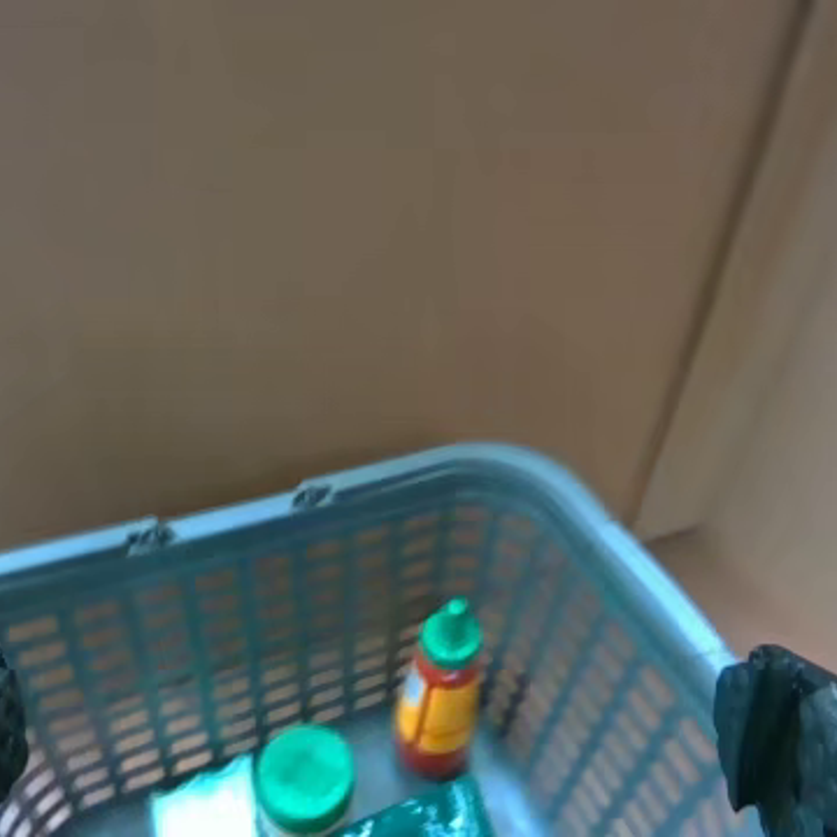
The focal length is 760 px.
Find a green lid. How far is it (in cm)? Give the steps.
Location: (305, 768)
Edge pixels: (254, 780), (354, 780)
Apparent size = 354 - 254 = 100 px
Physical size ≈ 6.7 cm
Distance = focal length × physical size / apparent size = 760 × 6.7 / 100 = 50.9 cm
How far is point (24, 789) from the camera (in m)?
0.49
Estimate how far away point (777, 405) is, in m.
0.71
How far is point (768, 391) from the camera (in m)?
0.72
